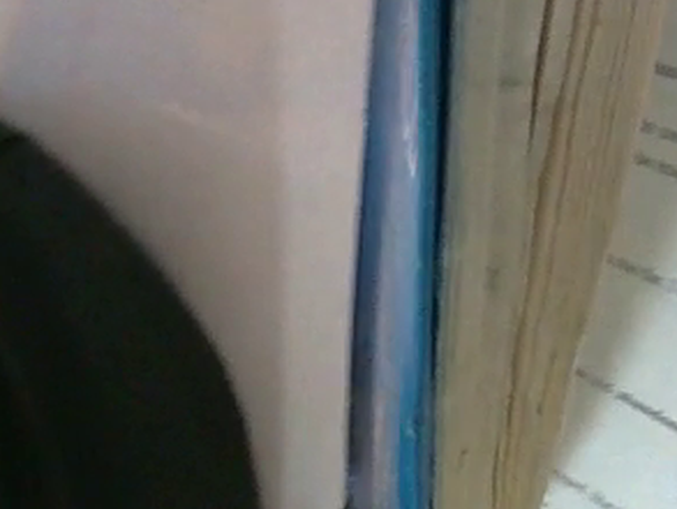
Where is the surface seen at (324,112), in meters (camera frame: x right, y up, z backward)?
(-0.003, 0.037, -0.248)

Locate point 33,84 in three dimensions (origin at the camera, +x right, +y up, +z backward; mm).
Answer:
(-120, 66, -383)

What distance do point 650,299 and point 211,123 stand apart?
0.522ft

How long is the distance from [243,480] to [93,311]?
72 millimetres

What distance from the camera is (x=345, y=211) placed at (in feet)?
0.805

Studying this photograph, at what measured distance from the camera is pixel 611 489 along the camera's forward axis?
18.6 cm

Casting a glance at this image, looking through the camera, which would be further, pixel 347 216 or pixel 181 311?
pixel 181 311

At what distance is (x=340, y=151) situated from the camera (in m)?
0.244

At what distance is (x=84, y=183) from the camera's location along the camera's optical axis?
357 millimetres

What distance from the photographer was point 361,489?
25.0 centimetres

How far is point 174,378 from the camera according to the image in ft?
0.945

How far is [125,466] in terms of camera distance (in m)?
0.272

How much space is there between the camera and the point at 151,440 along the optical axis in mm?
277

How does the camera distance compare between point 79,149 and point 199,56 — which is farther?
point 79,149

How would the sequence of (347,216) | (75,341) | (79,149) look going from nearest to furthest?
(347,216) < (75,341) < (79,149)

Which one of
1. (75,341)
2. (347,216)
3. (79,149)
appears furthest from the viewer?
(79,149)

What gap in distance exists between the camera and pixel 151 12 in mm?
310

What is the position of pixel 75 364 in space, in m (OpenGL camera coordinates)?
(-0.080, -0.034, -0.284)

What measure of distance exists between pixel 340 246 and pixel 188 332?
7.7 cm

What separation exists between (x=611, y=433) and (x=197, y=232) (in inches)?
6.37

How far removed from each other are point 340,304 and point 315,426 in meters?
0.040

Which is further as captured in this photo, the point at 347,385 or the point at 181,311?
the point at 181,311

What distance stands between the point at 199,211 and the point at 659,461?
17.3 cm
